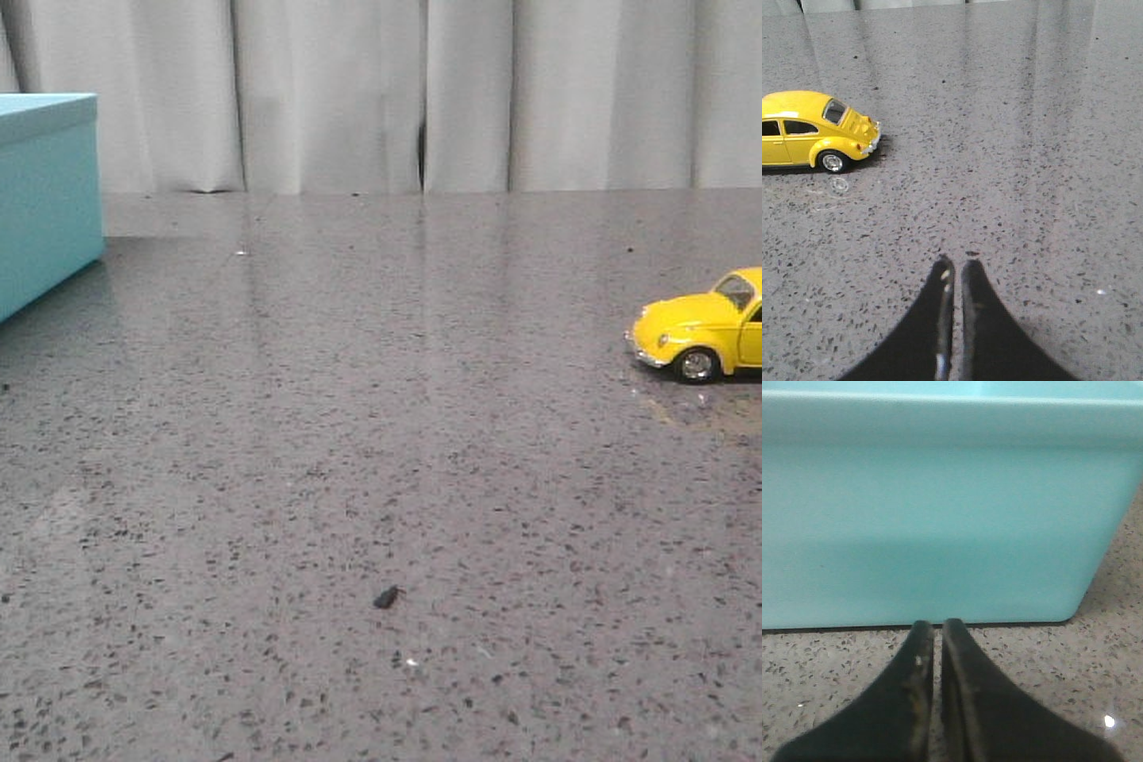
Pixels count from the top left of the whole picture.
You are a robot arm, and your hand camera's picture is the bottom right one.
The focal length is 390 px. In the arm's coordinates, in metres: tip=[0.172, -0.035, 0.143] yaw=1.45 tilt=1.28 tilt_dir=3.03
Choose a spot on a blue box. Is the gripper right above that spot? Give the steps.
Blue box: pixel (913, 500)
Spot straight below the gripper: (932, 738)
Offset right in the picture ≈ -0.009 m
Offset up in the picture ≈ 0.045 m
Picture right, in the arm's axes = (cos(yaw), sin(yaw)) = (cos(1.45), sin(1.45)) = (0.121, 0.993)
Picture up, in the arm's axes = (-sin(yaw), cos(yaw)) = (-0.993, 0.121)
Move = offset right × picture right + offset up × picture up = -0.009 × (0.121, 0.993) + 0.045 × (-0.993, 0.121) = (-0.046, -0.003) m
New position = tip + move = (0.172, -0.035) + (-0.046, -0.003) = (0.126, -0.038) m
Distance to move = √((-0.046)² + (-0.003)²) = 0.046 m
Lined up (within 0.02 m)? 0.046 ≥ 0.02, so no
